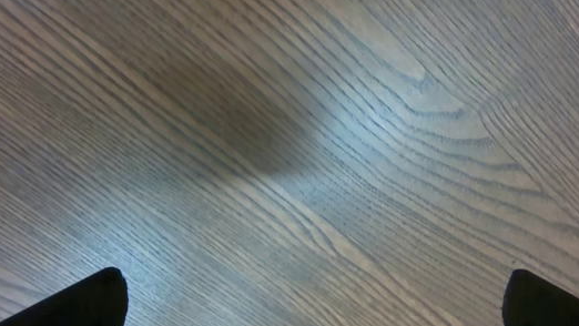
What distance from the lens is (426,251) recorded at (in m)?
0.264

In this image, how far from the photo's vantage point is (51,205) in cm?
23.9

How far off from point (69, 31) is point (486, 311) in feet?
1.161

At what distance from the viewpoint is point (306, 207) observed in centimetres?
24.9

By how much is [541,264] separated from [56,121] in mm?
363

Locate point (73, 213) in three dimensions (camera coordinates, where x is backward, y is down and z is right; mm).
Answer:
(-241, 33, -139)

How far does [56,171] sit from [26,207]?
0.032m

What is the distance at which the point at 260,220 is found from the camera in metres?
0.249

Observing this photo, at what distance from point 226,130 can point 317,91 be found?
0.063 metres

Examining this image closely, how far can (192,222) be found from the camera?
0.810 ft

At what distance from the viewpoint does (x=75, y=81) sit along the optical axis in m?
0.221

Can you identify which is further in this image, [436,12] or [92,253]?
[92,253]

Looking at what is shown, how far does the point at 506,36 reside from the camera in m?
0.229

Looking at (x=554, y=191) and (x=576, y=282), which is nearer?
(x=554, y=191)

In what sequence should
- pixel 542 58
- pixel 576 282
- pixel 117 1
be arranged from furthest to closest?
pixel 576 282, pixel 542 58, pixel 117 1

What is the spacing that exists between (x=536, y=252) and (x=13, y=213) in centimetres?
37.4

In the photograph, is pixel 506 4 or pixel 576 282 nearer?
pixel 506 4

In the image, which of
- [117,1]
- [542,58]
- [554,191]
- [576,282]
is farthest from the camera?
[576,282]

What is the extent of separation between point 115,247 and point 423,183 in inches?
8.49

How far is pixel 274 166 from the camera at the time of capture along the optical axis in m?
0.241

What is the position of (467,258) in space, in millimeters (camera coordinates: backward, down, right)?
(-268, 74, 137)

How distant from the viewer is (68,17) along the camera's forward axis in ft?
0.697

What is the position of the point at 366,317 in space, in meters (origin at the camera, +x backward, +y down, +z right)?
(-0.275, 0.120, 0.060)
